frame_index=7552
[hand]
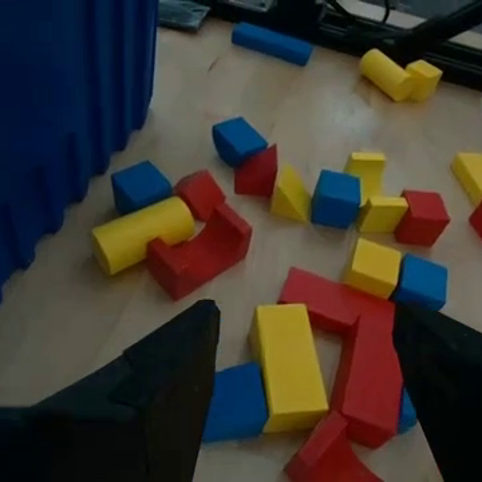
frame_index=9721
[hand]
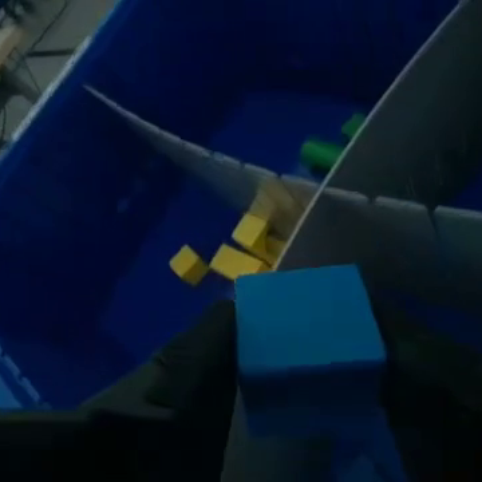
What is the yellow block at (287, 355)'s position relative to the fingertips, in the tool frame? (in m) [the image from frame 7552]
Roughly 0.00m left, 0.08m down and 0.10m forward.
